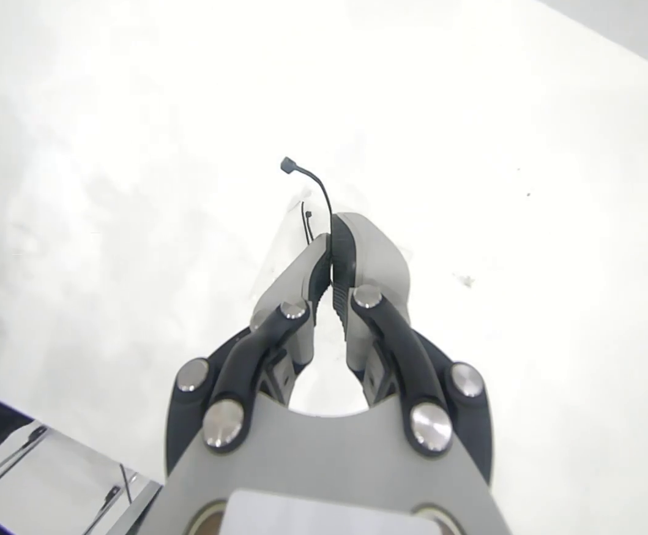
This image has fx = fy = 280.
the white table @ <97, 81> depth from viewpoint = 0.204 metres
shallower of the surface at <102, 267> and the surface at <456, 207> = The surface at <456, 207>
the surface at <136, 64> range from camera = 0.195 metres
